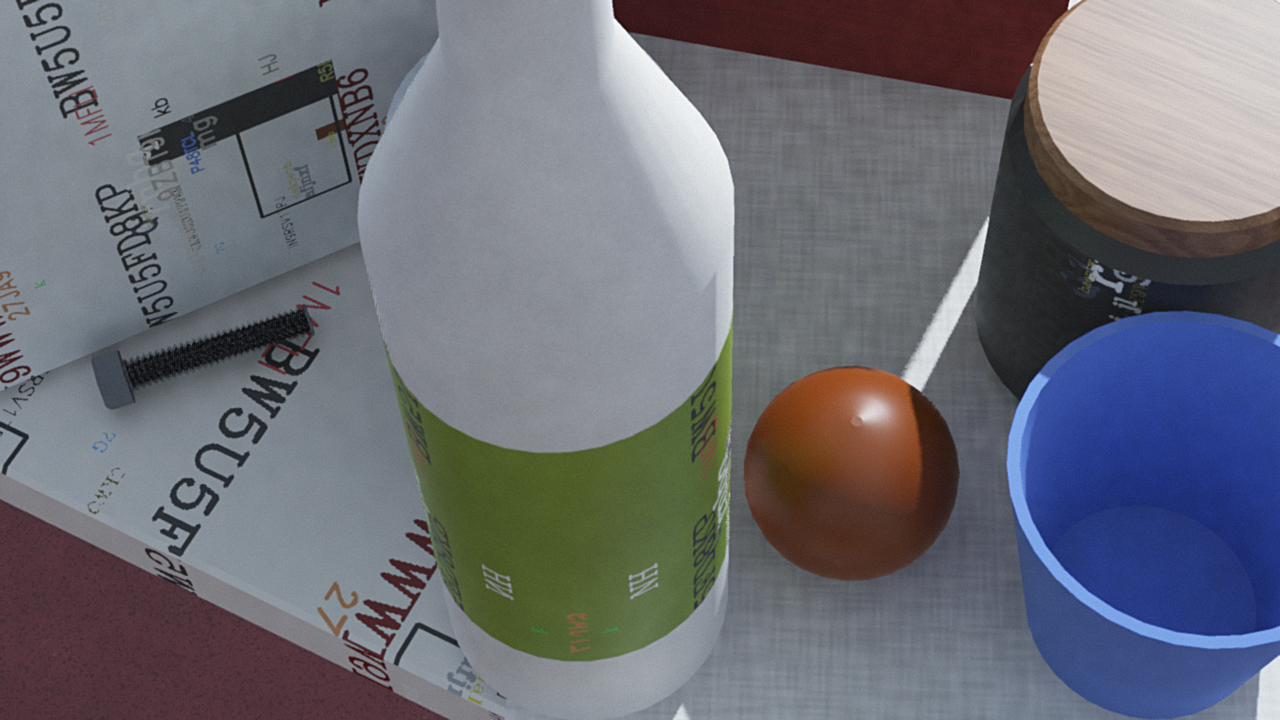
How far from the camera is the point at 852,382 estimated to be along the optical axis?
0.59 m

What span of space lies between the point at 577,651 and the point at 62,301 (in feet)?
0.61

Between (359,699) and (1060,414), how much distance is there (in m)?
1.04

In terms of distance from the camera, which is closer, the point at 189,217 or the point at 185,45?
the point at 185,45

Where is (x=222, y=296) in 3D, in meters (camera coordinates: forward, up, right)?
(0.673, 0.019, -0.122)

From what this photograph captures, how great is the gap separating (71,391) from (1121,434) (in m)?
0.30

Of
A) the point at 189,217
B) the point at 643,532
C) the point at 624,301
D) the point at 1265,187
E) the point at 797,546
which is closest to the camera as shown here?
the point at 624,301

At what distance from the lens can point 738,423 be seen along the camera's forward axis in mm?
649

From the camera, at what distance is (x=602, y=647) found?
0.56 metres

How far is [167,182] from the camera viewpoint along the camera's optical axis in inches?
24.38

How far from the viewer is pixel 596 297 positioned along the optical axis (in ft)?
1.44

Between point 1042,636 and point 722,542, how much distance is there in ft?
0.29

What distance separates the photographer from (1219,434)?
598 mm

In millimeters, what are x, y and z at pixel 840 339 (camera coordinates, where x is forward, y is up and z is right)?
(662, 6, 58)

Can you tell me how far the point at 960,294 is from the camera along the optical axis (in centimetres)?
66.8

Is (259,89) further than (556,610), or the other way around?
(259,89)

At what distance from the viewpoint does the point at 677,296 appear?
447mm
